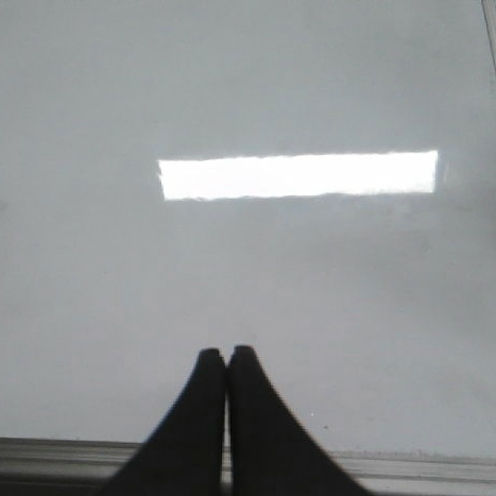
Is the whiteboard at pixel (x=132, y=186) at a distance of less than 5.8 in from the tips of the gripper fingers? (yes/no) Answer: no
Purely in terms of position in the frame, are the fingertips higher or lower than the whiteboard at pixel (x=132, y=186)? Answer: lower
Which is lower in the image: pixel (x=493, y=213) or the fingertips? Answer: the fingertips
